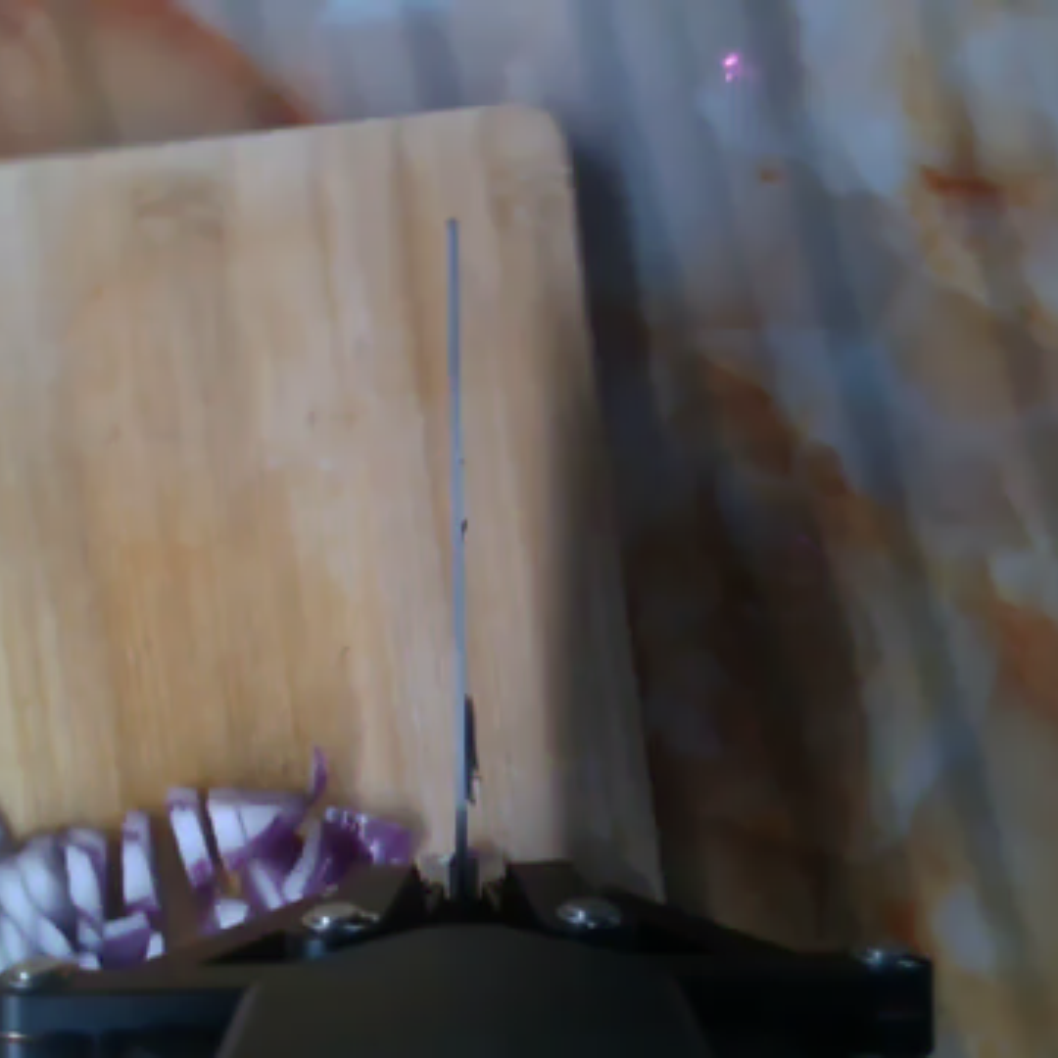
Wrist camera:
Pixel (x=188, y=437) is 6.9cm above the work surface.
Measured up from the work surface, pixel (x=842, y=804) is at 0.0cm.
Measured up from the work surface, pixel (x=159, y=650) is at 7.1cm.
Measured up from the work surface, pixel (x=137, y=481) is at 7.0cm.
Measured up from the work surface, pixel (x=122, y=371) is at 6.8cm.
